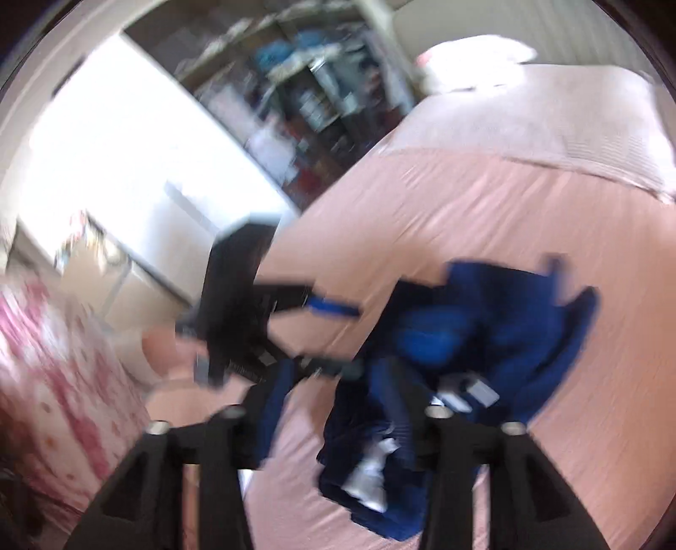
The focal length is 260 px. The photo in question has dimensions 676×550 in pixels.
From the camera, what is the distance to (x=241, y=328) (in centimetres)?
21.2

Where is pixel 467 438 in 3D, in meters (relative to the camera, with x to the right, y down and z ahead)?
(0.038, 0.042, 0.061)

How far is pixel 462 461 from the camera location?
0.052 meters

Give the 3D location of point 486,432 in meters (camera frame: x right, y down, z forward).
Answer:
(0.047, 0.044, 0.064)

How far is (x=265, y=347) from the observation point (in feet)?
0.721

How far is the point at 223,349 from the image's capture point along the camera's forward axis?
205mm

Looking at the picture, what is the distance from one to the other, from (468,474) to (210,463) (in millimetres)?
67

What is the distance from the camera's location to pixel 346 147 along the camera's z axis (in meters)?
1.578

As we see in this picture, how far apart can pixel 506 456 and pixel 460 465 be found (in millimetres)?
17

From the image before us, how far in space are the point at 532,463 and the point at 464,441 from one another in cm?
2.5

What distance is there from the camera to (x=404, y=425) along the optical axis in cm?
7.4

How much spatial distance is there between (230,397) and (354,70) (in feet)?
6.061

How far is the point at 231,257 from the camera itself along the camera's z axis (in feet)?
0.640

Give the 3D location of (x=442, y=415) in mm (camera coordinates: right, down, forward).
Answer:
(34, 40, 74)

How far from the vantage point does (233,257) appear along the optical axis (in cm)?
19.5

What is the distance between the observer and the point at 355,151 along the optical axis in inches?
62.16
